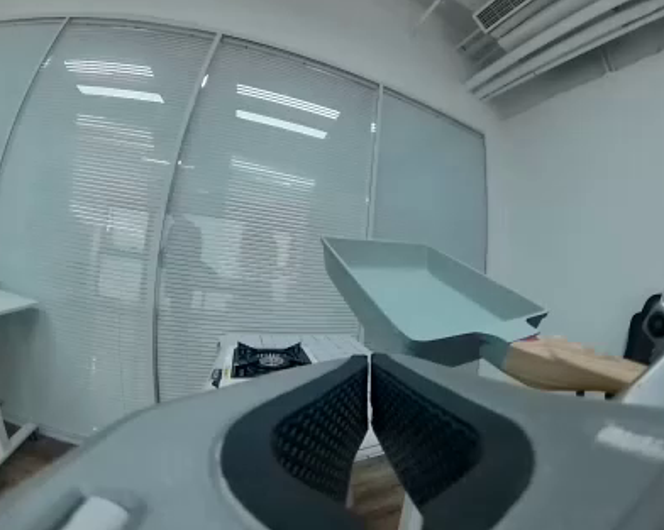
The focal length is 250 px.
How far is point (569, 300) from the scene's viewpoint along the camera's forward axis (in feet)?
3.876

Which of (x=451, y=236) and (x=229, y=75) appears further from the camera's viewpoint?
(x=451, y=236)

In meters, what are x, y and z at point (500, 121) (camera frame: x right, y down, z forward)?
(1.484, -1.277, 1.741)

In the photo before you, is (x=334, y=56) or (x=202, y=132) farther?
(x=334, y=56)

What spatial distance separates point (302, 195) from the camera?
130.8cm

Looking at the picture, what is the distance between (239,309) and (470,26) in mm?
3057

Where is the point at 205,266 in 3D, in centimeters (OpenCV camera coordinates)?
(-59.8, 1.7, 118.7)

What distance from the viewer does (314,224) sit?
1332mm

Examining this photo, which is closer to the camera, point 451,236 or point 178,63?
point 178,63

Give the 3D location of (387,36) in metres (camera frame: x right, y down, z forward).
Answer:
(0.353, -1.706, 1.432)

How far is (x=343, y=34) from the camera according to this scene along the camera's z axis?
1332mm

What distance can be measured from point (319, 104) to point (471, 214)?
1294mm

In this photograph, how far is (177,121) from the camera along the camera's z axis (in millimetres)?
1098

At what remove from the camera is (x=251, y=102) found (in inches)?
47.52

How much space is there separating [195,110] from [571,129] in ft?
7.861

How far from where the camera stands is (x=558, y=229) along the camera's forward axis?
50.37 inches

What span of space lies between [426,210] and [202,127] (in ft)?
4.501

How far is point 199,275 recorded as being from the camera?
1.180 m

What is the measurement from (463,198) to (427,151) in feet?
1.433

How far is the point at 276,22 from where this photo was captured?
1.199 meters

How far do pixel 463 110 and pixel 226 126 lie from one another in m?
1.753
